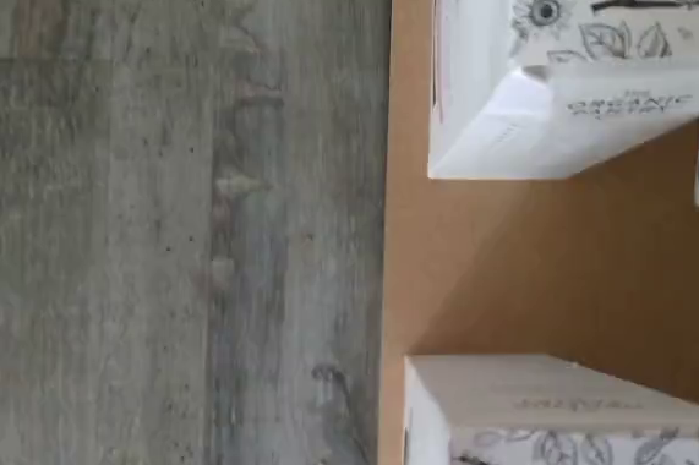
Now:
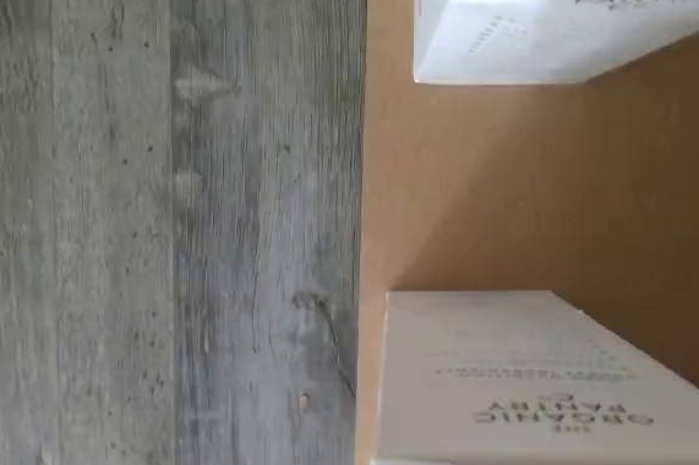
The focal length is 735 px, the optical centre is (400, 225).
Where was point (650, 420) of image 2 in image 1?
[638, 406]
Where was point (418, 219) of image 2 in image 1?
[431, 294]
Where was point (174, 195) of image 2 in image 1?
[210, 279]
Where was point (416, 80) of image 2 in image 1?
[430, 176]
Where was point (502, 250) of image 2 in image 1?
[504, 320]
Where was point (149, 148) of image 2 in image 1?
[190, 238]
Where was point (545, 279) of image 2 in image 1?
[541, 345]
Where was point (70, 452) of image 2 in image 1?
out of view
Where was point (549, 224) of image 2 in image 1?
[543, 297]
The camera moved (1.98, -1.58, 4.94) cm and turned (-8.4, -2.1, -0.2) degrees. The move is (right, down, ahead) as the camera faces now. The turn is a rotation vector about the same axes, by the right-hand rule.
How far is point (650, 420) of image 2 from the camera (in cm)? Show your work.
Same point in image 1: (638, 406)
Lens distortion: small
With the camera's turn undone = (638, 406) rotated by (8.4, 2.1, 0.2) degrees = (661, 297)
Parallax in y = 297 - 420 = -123 px
Pixels from centre = 297 - 225 = 72 px
Depth = (focal length · move down - pixels from centre · move ahead) / parallax = (735 · (-1.58) - 72 · 4.94) / (-123) = (-1161.3 - 355.68) / (-123) = -1516.98 / (-123) = 12.3 cm
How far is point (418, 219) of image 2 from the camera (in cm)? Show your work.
Same point in image 1: (431, 294)
Lens distortion: small
With the camera's turn undone = (431, 294) rotated by (8.4, 2.1, 0.2) degrees = (458, 186)
Parallax in x = 458 - 418 = 40 px
Pixels from centre = 458 - 400 = 58 px
Depth = (focal length · move right - pixels from centre · move ahead) / parallax = (735 · 1.98 - 58 · 4.94) / 40 = (1455.3 - 286.52) / 40 = 1168.78 / 40 = 29.2 cm
